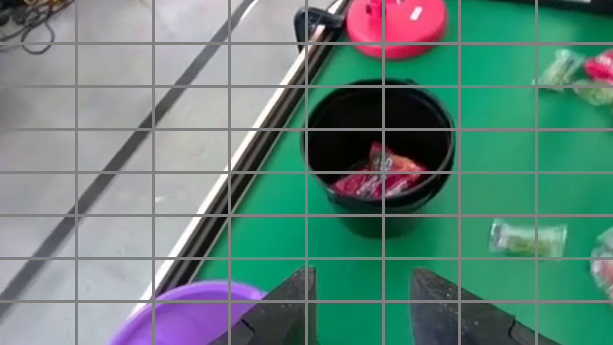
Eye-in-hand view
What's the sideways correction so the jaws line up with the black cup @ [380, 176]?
0.048 metres to the right
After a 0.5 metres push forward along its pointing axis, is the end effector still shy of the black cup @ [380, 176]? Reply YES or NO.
NO
